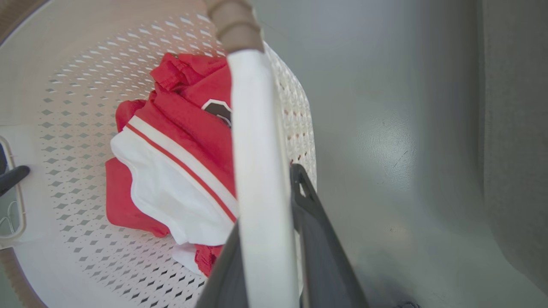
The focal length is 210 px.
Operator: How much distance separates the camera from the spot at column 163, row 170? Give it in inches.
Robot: 6.2 inches
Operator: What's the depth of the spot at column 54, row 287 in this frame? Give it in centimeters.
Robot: 17.5 centimeters
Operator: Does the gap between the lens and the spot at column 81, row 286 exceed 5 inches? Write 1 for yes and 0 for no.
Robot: 1
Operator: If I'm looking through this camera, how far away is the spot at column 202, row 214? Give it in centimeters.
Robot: 15.2 centimeters
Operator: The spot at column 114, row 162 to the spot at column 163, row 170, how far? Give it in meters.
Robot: 0.096 meters
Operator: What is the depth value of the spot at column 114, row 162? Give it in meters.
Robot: 0.211 meters
